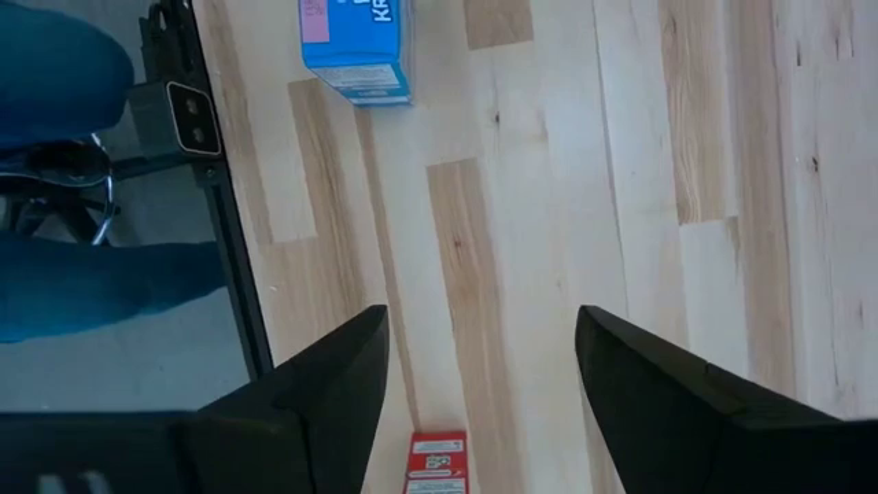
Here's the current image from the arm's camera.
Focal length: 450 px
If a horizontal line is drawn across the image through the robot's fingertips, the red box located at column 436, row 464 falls below it.
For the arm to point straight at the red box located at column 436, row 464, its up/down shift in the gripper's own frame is 19.0 cm down.
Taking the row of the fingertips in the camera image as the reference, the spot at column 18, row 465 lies below it.
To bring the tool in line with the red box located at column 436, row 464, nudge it left.
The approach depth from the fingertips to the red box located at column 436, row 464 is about 13.8 cm.
